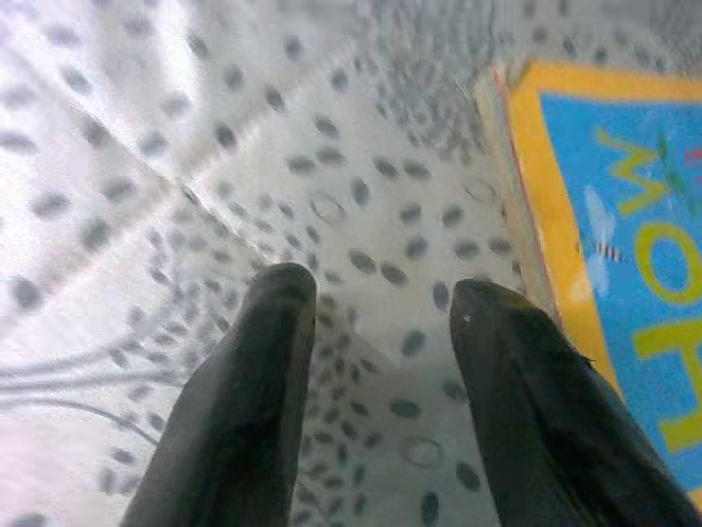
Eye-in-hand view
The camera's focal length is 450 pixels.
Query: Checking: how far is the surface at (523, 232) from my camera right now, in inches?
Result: About 5.4 in
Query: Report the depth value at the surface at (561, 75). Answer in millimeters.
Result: About 162 mm
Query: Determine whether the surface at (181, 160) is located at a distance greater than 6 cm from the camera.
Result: Yes
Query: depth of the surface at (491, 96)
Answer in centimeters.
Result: About 15.3 cm
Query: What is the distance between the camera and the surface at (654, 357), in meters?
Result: About 0.128 m
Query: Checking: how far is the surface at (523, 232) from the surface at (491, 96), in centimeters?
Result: About 5.1 cm
